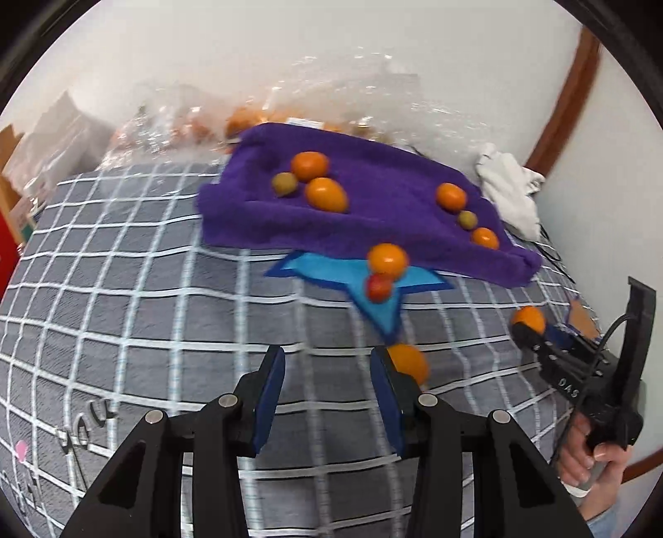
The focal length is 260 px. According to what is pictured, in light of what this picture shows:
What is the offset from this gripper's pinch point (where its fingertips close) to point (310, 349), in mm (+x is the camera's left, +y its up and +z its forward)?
(11, -5, 30)

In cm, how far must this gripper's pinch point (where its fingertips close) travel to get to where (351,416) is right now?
4.6

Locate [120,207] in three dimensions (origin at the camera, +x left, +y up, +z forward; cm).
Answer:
(21.6, 8.4, 19.2)

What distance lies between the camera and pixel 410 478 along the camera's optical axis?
0.388 feet

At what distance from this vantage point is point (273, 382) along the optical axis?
0.092 meters

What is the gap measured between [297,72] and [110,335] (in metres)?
0.436

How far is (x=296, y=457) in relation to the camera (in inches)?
4.56

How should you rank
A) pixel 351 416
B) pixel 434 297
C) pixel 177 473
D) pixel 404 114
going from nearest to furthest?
1. pixel 177 473
2. pixel 351 416
3. pixel 434 297
4. pixel 404 114

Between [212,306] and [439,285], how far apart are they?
0.199 meters

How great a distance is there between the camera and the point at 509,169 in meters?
0.346

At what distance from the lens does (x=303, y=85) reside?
0.321 metres

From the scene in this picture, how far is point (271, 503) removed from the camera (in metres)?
0.097

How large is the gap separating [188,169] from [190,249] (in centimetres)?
13.3

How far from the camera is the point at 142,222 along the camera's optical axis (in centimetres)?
18.9

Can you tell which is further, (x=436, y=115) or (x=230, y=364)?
(x=436, y=115)

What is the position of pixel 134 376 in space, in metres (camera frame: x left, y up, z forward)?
(0.120, -0.056, 0.118)

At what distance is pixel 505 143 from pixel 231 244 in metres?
0.696

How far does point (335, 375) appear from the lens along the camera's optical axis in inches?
6.08

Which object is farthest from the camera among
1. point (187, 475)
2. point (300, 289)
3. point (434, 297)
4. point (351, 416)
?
point (434, 297)

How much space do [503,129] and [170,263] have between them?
2.380ft

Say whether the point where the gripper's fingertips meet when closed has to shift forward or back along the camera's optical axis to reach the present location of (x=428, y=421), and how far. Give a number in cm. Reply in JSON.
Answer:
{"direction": "back", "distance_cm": 6.5}

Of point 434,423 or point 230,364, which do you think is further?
point 230,364

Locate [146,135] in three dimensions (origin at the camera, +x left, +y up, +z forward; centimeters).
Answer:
(22.8, 19.2, 21.6)

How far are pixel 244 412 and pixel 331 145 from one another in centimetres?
34.4

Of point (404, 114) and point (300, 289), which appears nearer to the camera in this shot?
point (300, 289)

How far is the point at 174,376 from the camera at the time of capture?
12.7 centimetres

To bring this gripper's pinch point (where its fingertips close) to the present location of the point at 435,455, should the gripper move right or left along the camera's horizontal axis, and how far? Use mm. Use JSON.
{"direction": "right", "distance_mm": 28}
